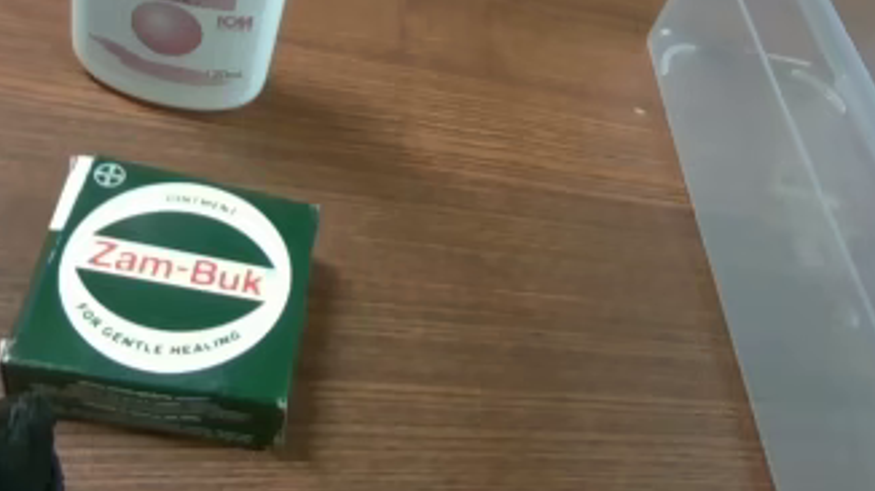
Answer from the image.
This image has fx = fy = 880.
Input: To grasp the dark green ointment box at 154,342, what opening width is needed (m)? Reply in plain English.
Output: To fit around the dark green ointment box at 154,342, the fingers should spread 0.064 m.
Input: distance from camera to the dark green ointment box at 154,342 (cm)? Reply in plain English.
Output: The camera sees the dark green ointment box at 154,342 at a depth of 20.5 cm.
